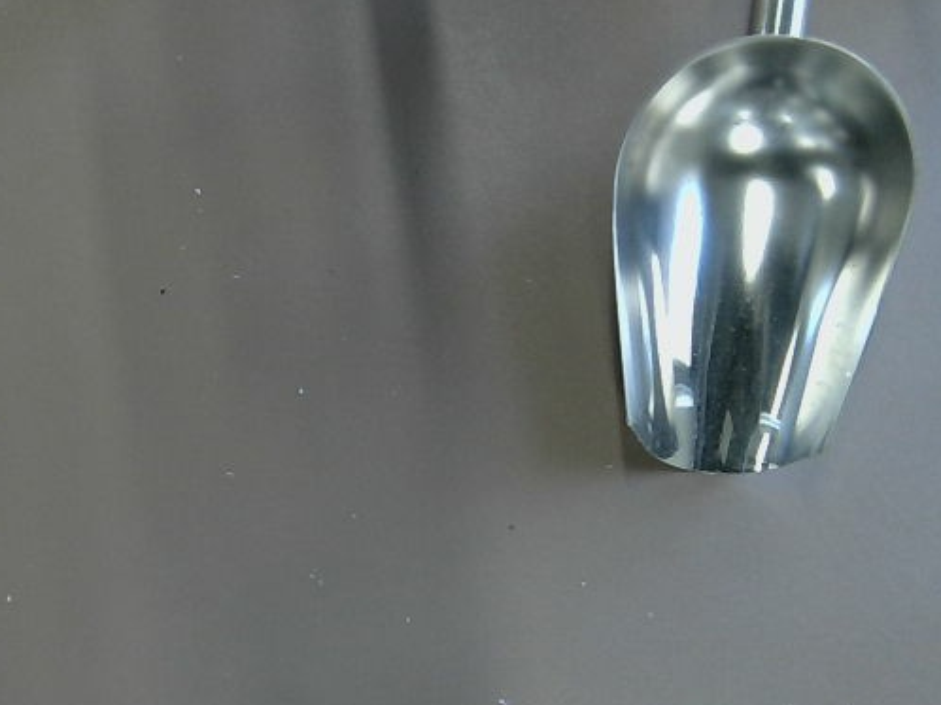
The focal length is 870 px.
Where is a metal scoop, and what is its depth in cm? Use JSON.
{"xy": [764, 178], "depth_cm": 30.5}
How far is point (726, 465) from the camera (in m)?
0.312
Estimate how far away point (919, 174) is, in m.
0.325
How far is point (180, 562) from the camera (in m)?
0.344
